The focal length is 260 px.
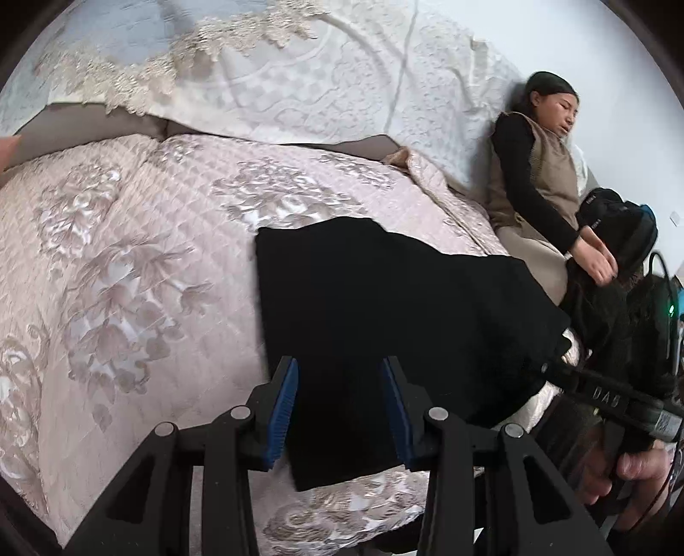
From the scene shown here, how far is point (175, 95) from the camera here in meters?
0.326

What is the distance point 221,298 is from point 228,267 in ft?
0.113

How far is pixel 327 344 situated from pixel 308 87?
50.1 cm

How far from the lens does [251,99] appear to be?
0.380 m

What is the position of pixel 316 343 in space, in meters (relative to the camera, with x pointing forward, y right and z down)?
(0.172, -0.014, 0.033)

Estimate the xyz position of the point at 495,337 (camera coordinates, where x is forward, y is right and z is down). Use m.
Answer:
(0.231, 0.160, 0.044)

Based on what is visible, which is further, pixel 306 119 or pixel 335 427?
pixel 306 119

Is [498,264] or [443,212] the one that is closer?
[498,264]

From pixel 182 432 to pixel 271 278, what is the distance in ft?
0.476

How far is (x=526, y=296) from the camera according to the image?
0.308 meters

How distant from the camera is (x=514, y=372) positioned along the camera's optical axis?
0.682ft

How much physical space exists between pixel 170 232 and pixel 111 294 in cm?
8.8

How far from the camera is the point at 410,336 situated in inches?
7.85

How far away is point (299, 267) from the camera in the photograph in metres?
0.213

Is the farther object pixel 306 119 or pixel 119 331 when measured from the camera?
pixel 306 119

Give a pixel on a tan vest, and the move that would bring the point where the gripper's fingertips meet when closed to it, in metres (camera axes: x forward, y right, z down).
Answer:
[547,180], offset (0.341, 0.547, -0.332)

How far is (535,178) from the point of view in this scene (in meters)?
0.506

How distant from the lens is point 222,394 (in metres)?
0.135
